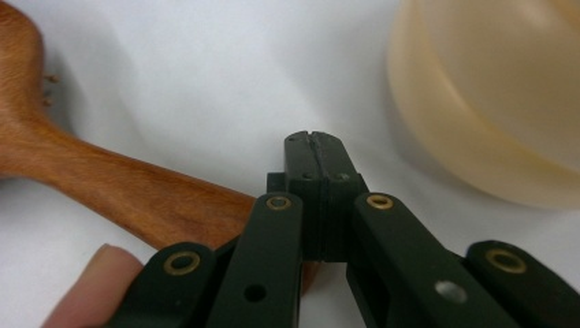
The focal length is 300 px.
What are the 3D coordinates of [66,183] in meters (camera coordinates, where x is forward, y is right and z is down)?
(0.092, -0.070, 0.006)

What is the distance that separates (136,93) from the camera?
126mm

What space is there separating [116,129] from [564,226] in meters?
0.17

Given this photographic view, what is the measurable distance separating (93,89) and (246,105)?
6.8cm

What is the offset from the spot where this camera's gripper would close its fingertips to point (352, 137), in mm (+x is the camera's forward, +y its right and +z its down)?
(4, 16, -17)

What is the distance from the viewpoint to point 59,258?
0.11 metres

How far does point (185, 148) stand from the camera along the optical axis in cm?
11.9

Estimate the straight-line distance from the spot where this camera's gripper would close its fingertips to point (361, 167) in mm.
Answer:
19

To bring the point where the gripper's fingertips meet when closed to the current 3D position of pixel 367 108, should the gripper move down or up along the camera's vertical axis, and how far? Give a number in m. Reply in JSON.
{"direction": "up", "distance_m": 0.029}

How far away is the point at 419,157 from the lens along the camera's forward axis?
0.11 meters

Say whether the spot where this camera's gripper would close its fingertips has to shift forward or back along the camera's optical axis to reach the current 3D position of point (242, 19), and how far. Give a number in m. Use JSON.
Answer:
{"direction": "forward", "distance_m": 0.020}

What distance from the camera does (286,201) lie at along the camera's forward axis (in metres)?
0.07

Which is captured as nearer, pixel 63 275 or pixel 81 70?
pixel 63 275

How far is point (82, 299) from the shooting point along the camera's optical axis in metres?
0.05

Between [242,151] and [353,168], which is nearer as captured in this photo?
[353,168]

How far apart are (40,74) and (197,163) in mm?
59

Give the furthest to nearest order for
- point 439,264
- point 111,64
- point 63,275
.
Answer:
point 111,64 → point 63,275 → point 439,264

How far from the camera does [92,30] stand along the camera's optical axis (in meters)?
0.14

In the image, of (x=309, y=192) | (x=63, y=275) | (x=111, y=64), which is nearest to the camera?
(x=309, y=192)

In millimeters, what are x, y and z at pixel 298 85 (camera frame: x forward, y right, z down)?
(123, 4, -32)

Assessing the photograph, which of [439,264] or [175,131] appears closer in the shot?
[439,264]

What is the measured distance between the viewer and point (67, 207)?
0.12 metres

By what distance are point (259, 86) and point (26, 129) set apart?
79 mm

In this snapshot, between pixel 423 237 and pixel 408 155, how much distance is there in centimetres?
6.0

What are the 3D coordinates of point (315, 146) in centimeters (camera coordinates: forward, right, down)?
(9.7, 0.8, -0.5)

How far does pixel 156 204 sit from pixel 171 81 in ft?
0.21

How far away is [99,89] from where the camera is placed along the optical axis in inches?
5.02
